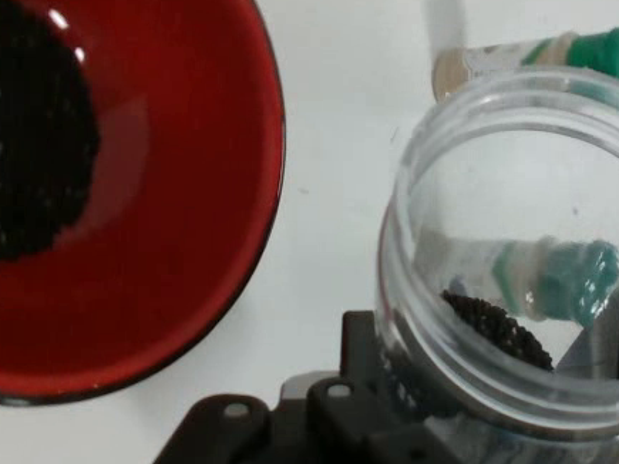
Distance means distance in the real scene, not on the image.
[request] Measure the straight-line distance from the point at (x=59, y=41) to the point at (x=66, y=204).
[reply] 54 mm.
[request] Measure the straight-line distance from the point at (x=387, y=4) to the point at (x=19, y=187).
[reply] 217 mm.
[request] Measure the straight-line distance from the point at (x=59, y=367) to the point at (x=236, y=346).
[reply] 127 mm.
[request] Please determine whether the point at (x=387, y=4) is closer to the camera than the point at (x=59, y=367). Write 1 for yes and 0 for no.
[reply] 0
[request] I'm checking: the point at (x=236, y=346) further than 200 mm from the camera? Write 1 for yes and 0 for no.
[reply] 1
[request] How far off is the point at (x=59, y=41) from whoever took this picture?
[reply] 294 mm.
[request] Distance from camera: which is greater, the point at (x=434, y=94) or the point at (x=19, y=187)?
[reply] The point at (x=434, y=94).
[request] I'd like the distance from the camera to the point at (x=66, y=204).
[reply] 299 mm.
